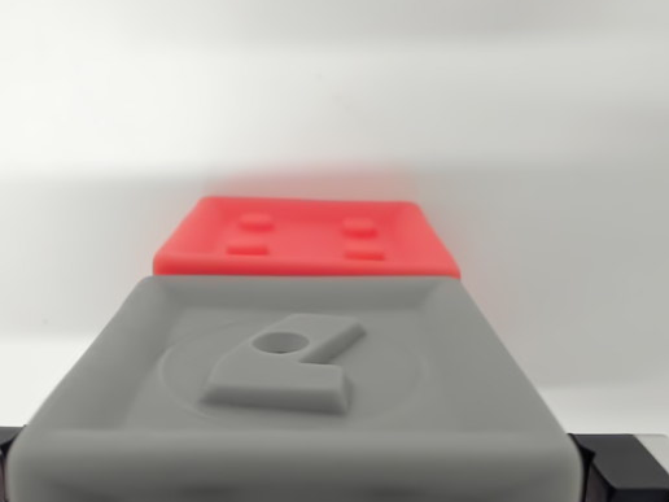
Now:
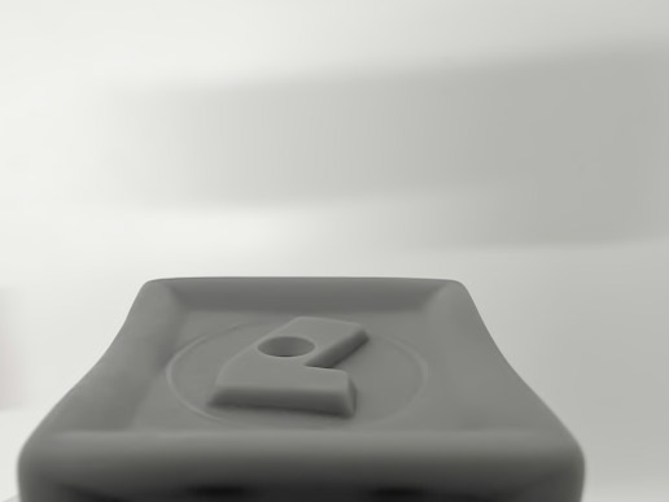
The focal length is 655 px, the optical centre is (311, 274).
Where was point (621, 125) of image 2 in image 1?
out of view
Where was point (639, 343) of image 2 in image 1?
out of view
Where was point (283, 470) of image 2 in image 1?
moved
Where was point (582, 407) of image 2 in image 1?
out of view
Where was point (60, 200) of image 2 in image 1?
[665, 33]
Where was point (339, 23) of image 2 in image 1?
out of view
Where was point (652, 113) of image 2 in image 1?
out of view
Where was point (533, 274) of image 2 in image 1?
out of view
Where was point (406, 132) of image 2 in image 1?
out of view
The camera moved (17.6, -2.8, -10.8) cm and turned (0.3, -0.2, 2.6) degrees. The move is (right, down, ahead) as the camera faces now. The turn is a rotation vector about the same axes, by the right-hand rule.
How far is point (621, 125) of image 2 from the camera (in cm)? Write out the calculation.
Same point in image 1: out of view, so can't triangulate
Estimated depth ≈ 25.0 cm
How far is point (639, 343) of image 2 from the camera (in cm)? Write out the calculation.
Same point in image 1: out of view, so can't triangulate
Estimated depth ≈ 27.4 cm
